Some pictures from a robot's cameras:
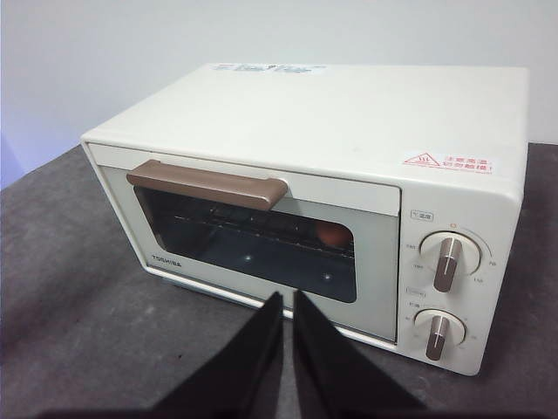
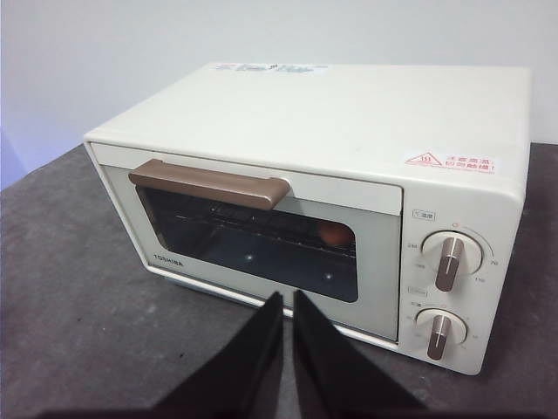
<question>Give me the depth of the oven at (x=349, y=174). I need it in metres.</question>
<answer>About 0.257 meters.</answer>
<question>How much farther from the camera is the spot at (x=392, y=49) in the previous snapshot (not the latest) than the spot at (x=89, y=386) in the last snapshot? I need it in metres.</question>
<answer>0.259 meters.</answer>
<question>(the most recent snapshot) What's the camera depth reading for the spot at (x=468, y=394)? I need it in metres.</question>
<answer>About 0.330 meters.</answer>
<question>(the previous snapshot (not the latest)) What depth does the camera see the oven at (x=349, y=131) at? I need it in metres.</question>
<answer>About 0.299 meters.</answer>
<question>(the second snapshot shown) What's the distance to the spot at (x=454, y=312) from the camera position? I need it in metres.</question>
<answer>About 0.283 meters.</answer>
